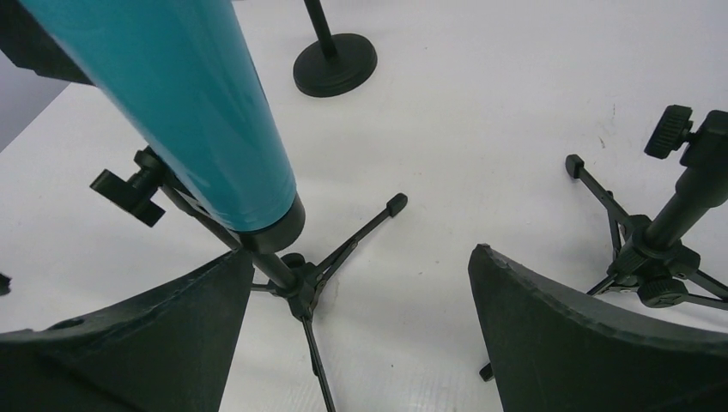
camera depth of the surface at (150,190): 151 mm.
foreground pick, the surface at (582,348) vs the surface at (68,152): The surface at (582,348).
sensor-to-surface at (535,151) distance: 339 mm.
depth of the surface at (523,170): 330 mm.
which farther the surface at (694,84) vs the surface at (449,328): The surface at (694,84).
